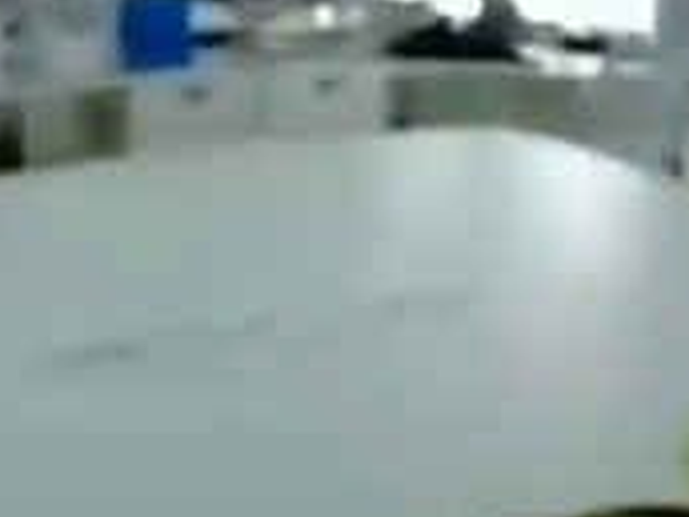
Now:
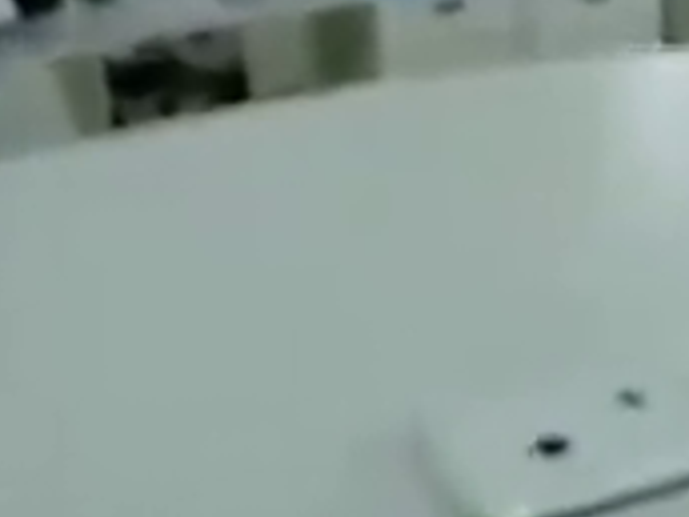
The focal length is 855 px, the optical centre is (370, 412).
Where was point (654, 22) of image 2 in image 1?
[380, 113]
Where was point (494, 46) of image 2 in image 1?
[235, 130]
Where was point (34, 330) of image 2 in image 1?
out of view
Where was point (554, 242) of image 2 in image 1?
[165, 256]
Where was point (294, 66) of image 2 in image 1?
[62, 138]
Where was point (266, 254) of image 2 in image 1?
[1, 262]
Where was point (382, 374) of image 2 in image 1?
[49, 312]
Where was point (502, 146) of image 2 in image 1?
[163, 204]
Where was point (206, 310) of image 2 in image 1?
out of view
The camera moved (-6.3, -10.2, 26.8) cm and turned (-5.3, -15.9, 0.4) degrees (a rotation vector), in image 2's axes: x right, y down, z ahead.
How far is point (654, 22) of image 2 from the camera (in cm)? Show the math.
Same point in image 1: (380, 113)
Lens distortion: too large to triangulate
Depth by eye: about 207.7 cm
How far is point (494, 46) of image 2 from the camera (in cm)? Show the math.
Same point in image 1: (235, 130)
Lens distortion: too large to triangulate
Depth by eye: about 198.1 cm
